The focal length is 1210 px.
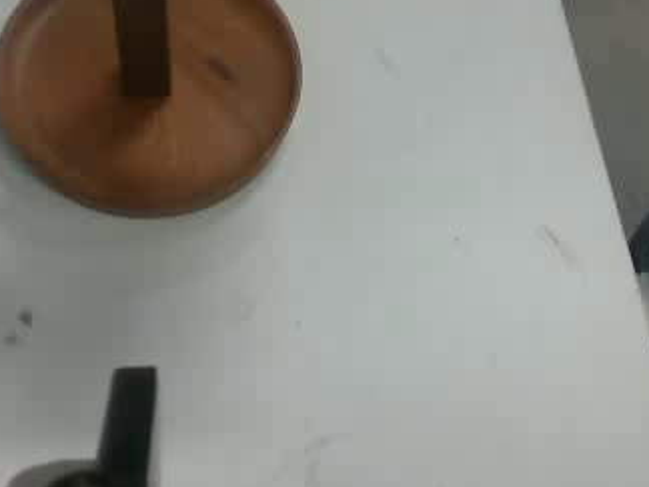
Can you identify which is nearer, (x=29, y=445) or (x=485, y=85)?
(x=29, y=445)

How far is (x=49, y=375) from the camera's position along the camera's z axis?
521mm

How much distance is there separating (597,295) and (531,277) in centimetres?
2.9

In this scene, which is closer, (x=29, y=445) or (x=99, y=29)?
(x=29, y=445)

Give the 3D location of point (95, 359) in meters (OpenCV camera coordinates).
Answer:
(-0.100, 0.051, 0.525)

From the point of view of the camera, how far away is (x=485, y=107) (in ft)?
1.934

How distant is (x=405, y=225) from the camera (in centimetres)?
56.1

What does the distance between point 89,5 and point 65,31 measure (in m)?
0.019

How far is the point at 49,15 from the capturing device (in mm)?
576

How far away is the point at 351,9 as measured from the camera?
1.995ft

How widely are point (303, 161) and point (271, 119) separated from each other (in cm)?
2.5

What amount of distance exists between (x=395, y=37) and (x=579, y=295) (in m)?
0.156

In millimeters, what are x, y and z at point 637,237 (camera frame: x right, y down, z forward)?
(252, -6, 1012)

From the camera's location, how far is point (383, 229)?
559 millimetres

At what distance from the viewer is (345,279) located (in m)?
0.548

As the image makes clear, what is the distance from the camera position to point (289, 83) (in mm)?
575

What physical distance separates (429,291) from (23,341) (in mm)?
181

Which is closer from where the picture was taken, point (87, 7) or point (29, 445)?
point (29, 445)

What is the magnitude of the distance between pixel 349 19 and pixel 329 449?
0.718 ft

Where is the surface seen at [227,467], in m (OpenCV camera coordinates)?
(-0.041, 0.094, 0.510)

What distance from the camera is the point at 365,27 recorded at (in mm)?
604
